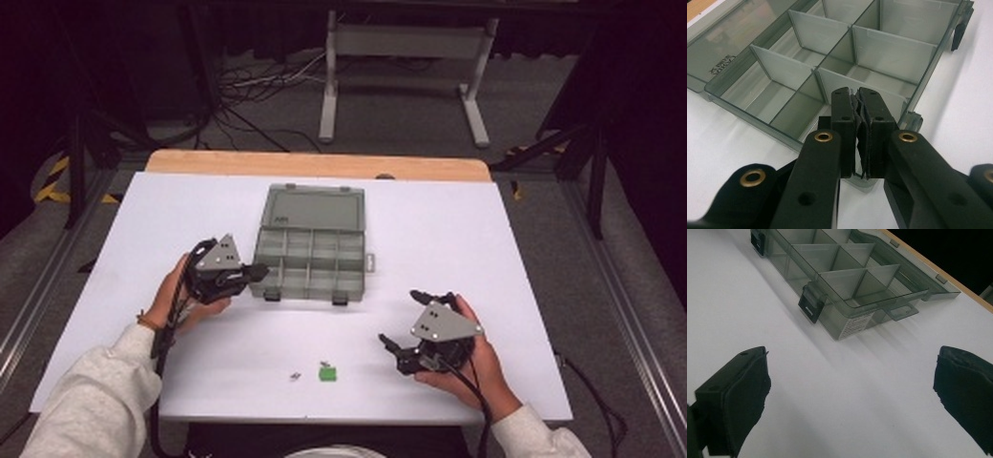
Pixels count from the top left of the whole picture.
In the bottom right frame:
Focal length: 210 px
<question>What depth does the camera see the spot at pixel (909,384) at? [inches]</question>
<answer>7.6 inches</answer>
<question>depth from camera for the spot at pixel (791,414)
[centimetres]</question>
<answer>13.8 centimetres</answer>
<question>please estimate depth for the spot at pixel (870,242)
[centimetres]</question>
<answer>28.2 centimetres</answer>
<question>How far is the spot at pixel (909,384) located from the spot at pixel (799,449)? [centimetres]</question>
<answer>11.4 centimetres</answer>
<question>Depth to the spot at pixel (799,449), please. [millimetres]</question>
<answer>126 millimetres</answer>
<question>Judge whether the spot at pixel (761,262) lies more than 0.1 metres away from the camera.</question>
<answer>yes</answer>
